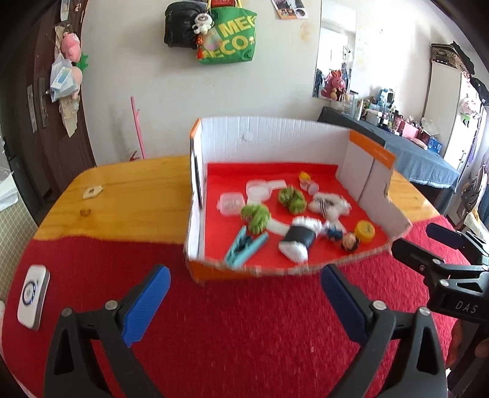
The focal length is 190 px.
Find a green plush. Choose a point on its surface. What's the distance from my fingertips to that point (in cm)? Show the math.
Where the fingertips would meet: at (244, 261), depth ≈ 13.1 cm
Green plush: at (257, 216), depth ≈ 22.0 cm
Forward = object depth − fingertip depth = 22.0 − 13.1 = 8.9 cm
Right of the fingertips ≈ 1.5 cm
Down from the fingertips ≈ -3.0 cm
Straight-line distance = √(forward² + right² + down²) = √(8.9² + 1.5² + (-3.0)²) = 9.5 cm
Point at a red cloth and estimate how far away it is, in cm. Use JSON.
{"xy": [270, 336], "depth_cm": 13.9}
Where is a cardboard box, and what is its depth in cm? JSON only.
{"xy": [218, 140], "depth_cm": 28.6}
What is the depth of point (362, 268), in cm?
19.3
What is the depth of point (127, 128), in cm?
108.8
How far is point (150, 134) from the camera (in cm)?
115.4
